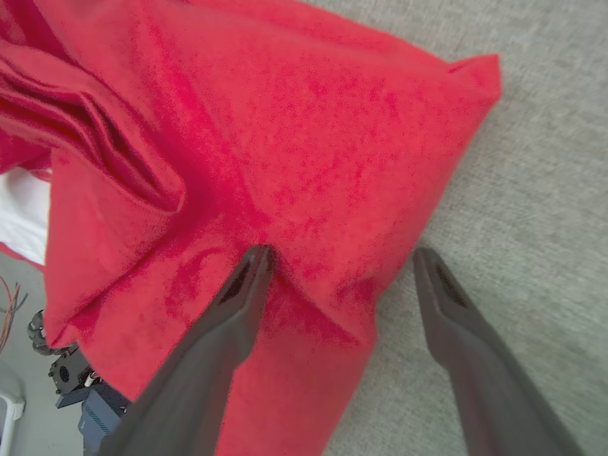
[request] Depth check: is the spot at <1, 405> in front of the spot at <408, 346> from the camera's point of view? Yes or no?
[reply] No
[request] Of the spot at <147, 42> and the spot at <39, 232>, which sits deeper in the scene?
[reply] The spot at <39, 232> is the more distant one.
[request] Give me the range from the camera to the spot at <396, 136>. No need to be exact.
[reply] Approximately 88 mm.
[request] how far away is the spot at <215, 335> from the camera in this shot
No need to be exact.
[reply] The depth is 75 mm.
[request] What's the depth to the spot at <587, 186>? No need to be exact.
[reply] Its depth is about 84 mm.
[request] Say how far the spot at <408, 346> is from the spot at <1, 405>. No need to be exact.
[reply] Somewhere around 1893 mm.
